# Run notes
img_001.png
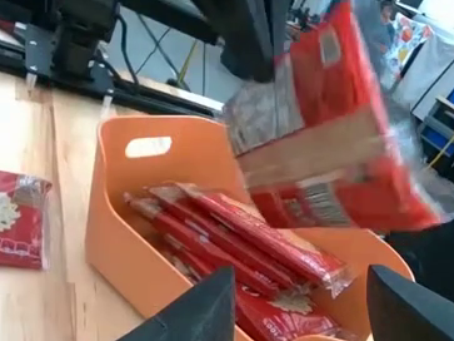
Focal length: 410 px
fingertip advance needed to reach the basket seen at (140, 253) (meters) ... 0.171
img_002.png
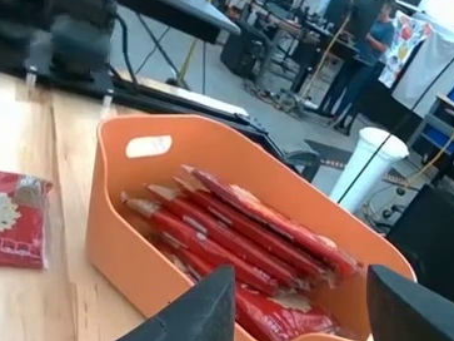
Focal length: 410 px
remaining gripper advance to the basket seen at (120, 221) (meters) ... 0.179
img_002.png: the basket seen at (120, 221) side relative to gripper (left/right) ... left
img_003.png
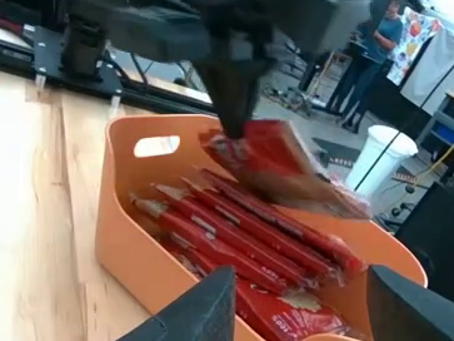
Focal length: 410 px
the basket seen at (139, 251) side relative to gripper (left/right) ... left
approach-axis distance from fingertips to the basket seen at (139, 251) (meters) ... 0.179
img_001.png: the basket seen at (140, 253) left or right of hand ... left
